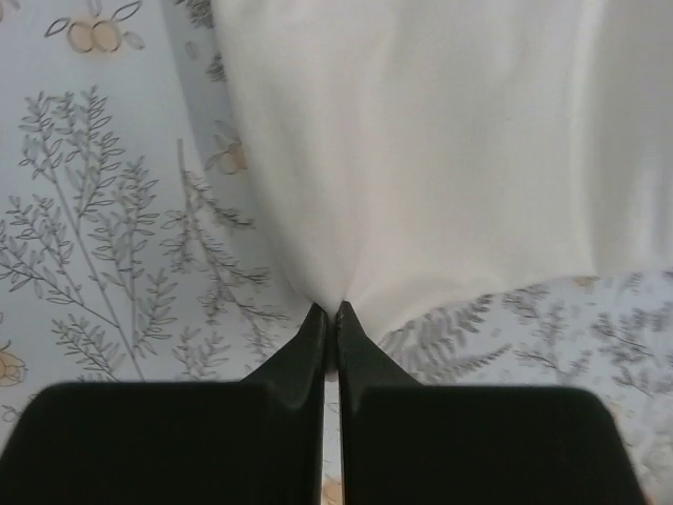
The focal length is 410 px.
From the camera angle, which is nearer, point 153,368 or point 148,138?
point 148,138

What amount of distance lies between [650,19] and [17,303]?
0.285 meters

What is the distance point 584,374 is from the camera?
231 millimetres

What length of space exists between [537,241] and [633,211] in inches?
1.95

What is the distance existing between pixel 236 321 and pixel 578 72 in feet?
0.599

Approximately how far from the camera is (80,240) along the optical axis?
0.159 m

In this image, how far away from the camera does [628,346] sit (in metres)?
0.231

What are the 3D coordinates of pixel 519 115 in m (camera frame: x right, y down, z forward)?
(0.078, -0.060, 0.174)

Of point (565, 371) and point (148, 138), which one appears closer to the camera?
point (148, 138)

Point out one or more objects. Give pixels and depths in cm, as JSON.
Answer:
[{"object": "cloth", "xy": [442, 138], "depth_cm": 17.1}]

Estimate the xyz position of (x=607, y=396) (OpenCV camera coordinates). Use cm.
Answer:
(15.9, 8.1, 24.0)

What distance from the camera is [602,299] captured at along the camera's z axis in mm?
217

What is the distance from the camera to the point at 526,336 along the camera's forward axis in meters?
0.215

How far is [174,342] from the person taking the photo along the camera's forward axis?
17.9 centimetres

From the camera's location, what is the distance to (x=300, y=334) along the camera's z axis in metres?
0.111

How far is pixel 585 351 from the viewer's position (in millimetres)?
226

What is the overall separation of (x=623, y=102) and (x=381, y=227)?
122 millimetres

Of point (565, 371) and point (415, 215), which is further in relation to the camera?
point (565, 371)
